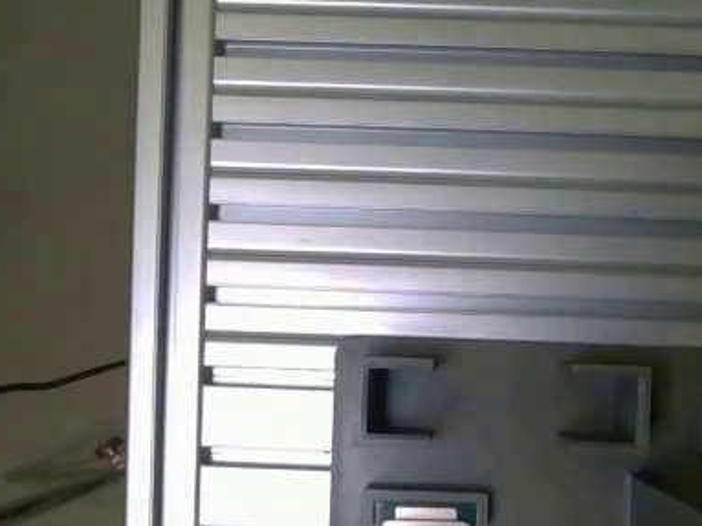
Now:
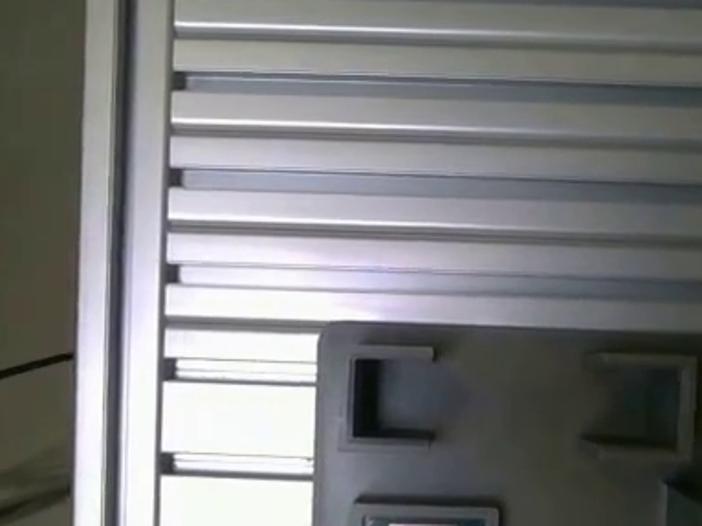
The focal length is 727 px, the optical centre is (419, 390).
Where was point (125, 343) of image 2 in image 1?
[170, 353]
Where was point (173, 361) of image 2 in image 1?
[210, 369]
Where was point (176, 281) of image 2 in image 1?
[214, 300]
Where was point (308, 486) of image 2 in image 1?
[327, 475]
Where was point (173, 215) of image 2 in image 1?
[212, 244]
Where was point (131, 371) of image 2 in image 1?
[174, 377]
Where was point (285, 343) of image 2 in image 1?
[307, 353]
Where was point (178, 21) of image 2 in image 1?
[217, 79]
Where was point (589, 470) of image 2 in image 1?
[566, 462]
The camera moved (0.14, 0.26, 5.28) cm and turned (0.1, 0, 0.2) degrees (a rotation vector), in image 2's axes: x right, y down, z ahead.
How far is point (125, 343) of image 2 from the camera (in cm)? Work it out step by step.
In image 1: (170, 353)
Lens distortion: small
Corrected for the turn = (170, 353) rotated by (-0.1, 0, -0.2) degrees = (170, 355)
Shift in x = 170 − 125 = 45 px
Pixels from centre = 170 − 419 = -249 px
Depth = (focal length × move right − pixels from centre × move ahead) / shift = (727 × 0.14 − (-249) × 5.28) / 45 = (101.78 − (-1314.72)) / 45 = 1416.5 / 45 = 31.5 cm
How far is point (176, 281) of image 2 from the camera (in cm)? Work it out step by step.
In image 1: (214, 300)
Lens distortion: small
Corrected for the turn = (214, 300) rotated by (-0.1, 0, -0.2) degrees = (214, 302)
Shift in x = 214 − 176 = 38 px
Pixels from centre = 214 − 419 = -205 px
Depth = (focal length × move right − pixels from centre × move ahead) / shift = (727 × 0.14 − (-205) × 5.28) / 38 = (101.78 − (-1082.4)) / 38 = 1184.18 / 38 = 31.2 cm
